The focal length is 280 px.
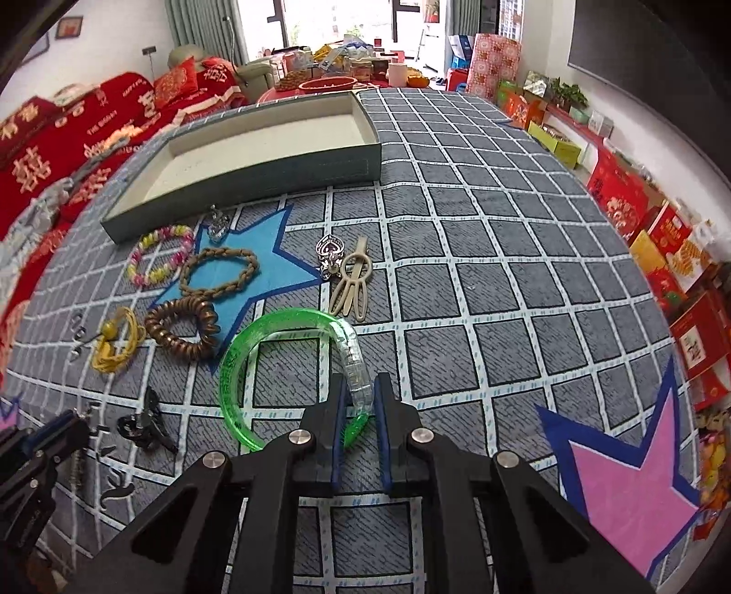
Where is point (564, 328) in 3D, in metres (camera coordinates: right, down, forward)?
(0.130, 0.010, 0.141)

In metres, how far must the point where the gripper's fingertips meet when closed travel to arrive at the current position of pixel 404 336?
0.037

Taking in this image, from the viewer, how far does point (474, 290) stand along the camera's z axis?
0.159m

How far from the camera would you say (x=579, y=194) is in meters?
0.214

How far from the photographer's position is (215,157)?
0.284 meters

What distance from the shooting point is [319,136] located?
11.20 inches

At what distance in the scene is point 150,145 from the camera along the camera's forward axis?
411 millimetres

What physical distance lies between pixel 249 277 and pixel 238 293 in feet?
0.043

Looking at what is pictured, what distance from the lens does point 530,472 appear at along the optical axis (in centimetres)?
5.6

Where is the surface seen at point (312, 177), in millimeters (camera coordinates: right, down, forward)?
(-38, -112, 213)

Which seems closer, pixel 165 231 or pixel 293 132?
pixel 165 231

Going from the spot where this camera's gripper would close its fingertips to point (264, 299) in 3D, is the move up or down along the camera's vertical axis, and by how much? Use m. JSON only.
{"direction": "up", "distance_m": 0.045}

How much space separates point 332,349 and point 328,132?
0.919ft

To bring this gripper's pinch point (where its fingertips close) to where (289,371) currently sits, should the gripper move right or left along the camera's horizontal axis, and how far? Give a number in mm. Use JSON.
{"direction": "left", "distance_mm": 36}

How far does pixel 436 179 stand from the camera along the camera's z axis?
0.223 meters

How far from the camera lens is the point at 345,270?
17.0 cm

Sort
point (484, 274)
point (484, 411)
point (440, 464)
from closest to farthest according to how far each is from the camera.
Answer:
point (440, 464), point (484, 411), point (484, 274)

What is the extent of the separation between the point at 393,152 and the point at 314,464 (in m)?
0.279

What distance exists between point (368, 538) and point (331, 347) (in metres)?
0.098

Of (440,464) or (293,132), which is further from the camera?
(293,132)

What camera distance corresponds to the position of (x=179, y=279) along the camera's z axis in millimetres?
173

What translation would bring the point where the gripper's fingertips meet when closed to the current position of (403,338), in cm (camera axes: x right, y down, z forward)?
(2.3, -2.3, 1.7)

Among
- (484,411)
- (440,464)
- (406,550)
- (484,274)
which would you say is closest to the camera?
(440,464)

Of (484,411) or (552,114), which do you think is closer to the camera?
(484,411)

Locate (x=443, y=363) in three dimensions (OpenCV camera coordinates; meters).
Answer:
(0.043, 0.026, 0.136)

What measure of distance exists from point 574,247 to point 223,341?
0.876ft

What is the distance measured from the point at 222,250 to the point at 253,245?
0.024m
